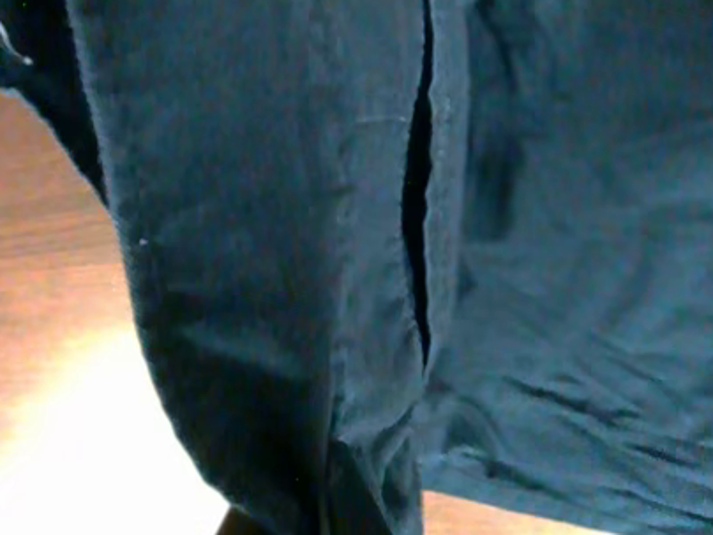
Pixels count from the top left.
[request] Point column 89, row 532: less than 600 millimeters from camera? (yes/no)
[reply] Yes.
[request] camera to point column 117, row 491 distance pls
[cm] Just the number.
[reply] 39.2
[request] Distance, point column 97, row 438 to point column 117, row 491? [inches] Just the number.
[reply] 1.7
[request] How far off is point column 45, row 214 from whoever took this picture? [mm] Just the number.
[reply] 349
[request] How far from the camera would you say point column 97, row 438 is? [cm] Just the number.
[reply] 38.4
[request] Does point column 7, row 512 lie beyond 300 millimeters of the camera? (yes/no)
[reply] Yes.
